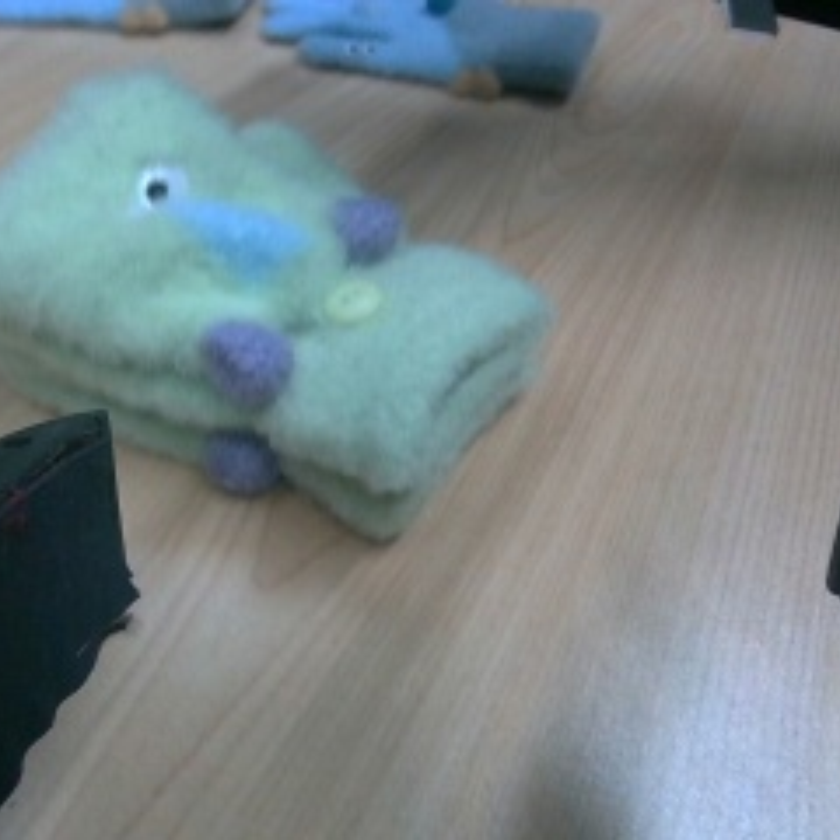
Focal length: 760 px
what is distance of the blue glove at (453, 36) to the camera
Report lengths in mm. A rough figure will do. About 288 mm
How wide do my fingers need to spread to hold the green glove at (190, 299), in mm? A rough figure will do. About 104 mm
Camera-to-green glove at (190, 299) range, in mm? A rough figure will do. About 141 mm
